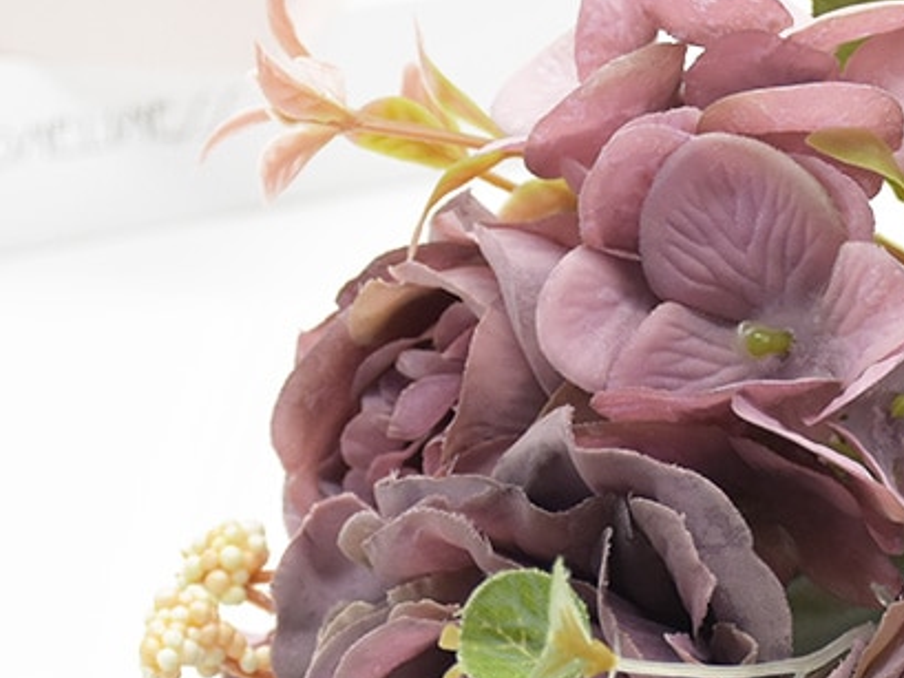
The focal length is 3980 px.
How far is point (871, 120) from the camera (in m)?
0.47
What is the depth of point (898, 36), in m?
0.49
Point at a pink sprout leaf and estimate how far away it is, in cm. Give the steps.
Location: (332, 113)
Edges: (257, 82), (493, 135)
Size in pixels = sqrt((493 - 257)^2 + (135 - 82)^2) = 242 px
Physical size ≈ 3.0 cm
Depth = focal length * physical size / size in pixels = 3980 * 3.0 / 242 = 49.3 cm
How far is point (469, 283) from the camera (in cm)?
47.7
